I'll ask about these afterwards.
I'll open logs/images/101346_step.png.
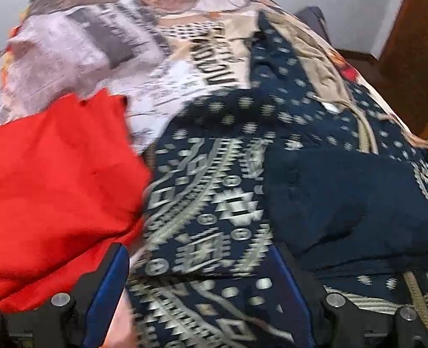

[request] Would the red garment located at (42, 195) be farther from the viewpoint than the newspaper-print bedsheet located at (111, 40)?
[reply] No
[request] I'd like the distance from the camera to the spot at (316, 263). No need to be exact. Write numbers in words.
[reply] Eighteen centimetres
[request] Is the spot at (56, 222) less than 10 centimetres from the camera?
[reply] No
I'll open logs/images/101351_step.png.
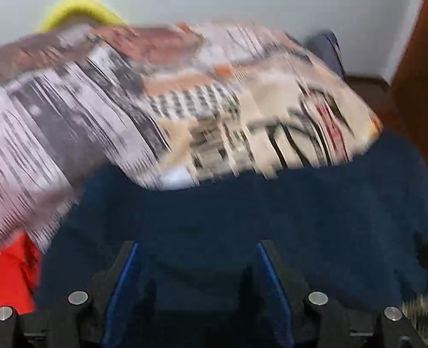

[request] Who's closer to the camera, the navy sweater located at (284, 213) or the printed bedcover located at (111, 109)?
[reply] The navy sweater
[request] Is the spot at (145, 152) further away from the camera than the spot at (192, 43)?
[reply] No
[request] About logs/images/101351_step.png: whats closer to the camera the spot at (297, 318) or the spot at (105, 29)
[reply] The spot at (297, 318)
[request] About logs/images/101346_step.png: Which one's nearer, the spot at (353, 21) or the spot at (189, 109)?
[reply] The spot at (189, 109)
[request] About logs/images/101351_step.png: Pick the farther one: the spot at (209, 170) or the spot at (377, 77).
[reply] The spot at (377, 77)
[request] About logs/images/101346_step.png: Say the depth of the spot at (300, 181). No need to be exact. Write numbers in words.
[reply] Twenty-four centimetres
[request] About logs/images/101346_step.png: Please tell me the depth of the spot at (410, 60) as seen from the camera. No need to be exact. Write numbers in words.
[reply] One hundred forty-seven centimetres
